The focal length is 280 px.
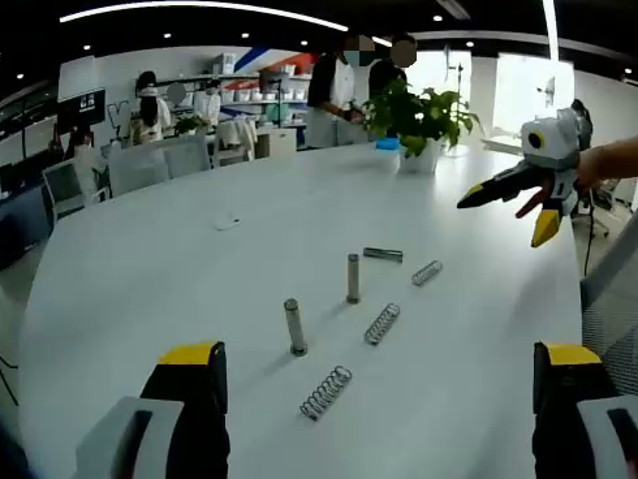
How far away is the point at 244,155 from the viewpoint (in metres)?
2.584

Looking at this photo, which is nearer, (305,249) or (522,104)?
(305,249)

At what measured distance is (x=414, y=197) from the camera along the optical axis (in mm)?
652

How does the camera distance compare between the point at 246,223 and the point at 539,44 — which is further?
the point at 539,44

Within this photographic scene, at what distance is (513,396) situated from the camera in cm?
16.5

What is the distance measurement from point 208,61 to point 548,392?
5.311 meters

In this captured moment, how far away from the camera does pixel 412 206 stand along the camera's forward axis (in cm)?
59.0

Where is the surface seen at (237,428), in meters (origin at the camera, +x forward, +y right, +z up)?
(0.169, -0.069, -0.145)

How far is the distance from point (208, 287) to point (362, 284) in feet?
0.653

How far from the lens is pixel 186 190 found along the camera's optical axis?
749 mm

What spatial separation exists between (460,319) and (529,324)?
88 mm

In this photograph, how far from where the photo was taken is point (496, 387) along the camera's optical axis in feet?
0.587

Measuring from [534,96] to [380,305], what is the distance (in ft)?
15.769

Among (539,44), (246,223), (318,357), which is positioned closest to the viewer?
(318,357)

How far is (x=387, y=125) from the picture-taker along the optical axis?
0.872m

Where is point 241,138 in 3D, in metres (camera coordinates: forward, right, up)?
(2.478, -0.780, 0.954)

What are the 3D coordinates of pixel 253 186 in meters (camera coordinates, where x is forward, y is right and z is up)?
(0.761, -0.190, 0.146)

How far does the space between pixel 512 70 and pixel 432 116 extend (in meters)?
4.346

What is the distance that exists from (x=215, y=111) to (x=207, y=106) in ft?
0.473

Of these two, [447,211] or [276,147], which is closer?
[447,211]

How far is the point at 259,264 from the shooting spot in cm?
38.7

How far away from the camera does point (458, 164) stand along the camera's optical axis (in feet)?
3.557

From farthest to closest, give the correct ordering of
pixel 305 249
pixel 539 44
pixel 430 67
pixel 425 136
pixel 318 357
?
pixel 430 67 → pixel 539 44 → pixel 425 136 → pixel 305 249 → pixel 318 357
